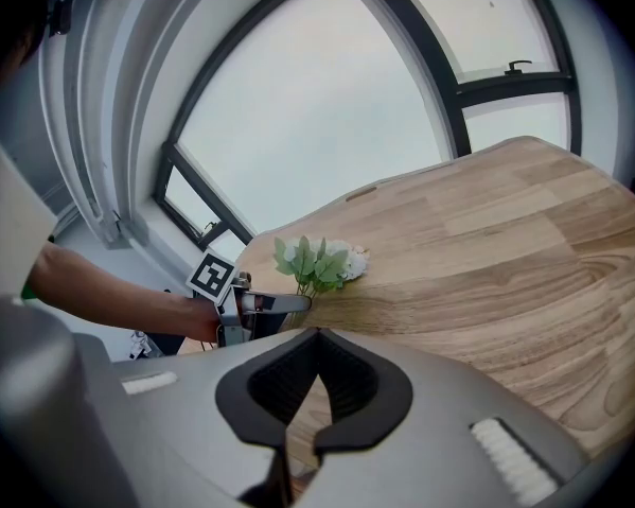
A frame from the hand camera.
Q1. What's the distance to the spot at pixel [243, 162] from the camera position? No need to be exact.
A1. 95cm.

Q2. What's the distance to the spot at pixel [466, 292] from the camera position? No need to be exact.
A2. 16cm.

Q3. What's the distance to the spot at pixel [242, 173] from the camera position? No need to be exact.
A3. 101cm.

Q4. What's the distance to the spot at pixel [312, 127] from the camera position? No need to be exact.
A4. 71cm.

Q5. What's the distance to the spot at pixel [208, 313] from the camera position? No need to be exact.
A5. 21cm.

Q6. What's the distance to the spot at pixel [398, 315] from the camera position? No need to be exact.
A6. 20cm.

